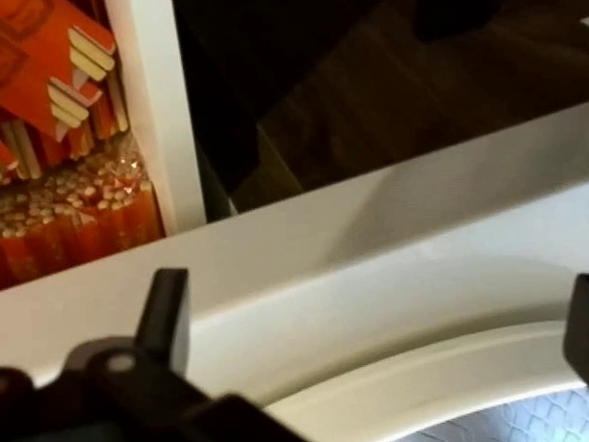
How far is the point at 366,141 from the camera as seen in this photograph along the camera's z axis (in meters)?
0.298

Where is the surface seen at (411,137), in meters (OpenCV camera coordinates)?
(0.049, -0.035, 0.302)

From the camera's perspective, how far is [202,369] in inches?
9.15

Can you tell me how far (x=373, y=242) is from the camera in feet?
0.785

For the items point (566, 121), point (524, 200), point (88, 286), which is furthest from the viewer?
point (566, 121)

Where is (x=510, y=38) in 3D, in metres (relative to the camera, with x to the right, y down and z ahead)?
(0.102, -0.087, 0.344)

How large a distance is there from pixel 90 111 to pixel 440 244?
161 mm

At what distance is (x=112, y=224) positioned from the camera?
0.989 ft

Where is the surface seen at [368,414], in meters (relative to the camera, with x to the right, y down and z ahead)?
(0.025, 0.067, 0.249)

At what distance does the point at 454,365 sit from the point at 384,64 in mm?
141

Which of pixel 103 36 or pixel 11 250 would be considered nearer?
pixel 103 36

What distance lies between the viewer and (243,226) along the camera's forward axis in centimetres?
24.8

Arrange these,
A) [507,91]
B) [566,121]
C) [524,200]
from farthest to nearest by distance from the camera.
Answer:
[507,91] → [566,121] → [524,200]

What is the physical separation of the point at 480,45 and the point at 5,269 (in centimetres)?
23.8

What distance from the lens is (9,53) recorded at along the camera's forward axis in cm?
25.0

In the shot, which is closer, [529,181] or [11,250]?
[529,181]

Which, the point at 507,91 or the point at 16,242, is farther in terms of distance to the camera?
the point at 507,91

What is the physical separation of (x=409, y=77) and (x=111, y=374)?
24.6cm

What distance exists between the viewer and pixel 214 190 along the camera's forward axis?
1.039 ft

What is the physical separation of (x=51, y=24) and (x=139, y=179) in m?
0.083

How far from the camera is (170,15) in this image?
224mm

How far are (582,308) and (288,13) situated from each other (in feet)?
0.766

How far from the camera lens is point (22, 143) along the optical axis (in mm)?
284
